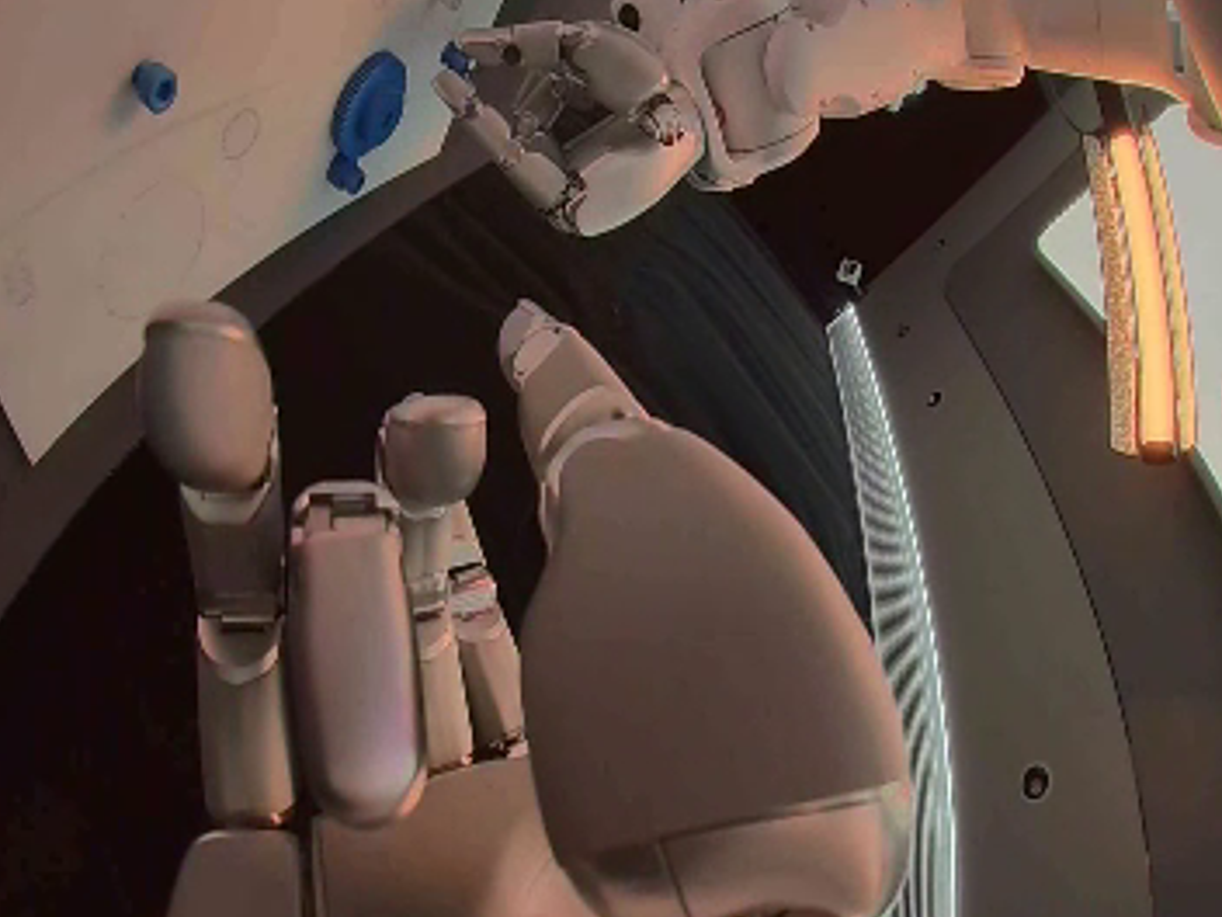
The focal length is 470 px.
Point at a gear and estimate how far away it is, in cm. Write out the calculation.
Pixel: (366, 105)
Edges: (332, 182), (394, 58)
Span in the image = sqrt((394 - 332)^2 + (182 - 58)^2) = 139 px
Actual span ≈ 7.7 cm
Distance = focal length * actual span / span in the image = 470 * 7.7 / 139 = 26.0 cm
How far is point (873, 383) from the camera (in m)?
2.425
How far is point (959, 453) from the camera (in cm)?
169.7
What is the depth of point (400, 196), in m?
0.430
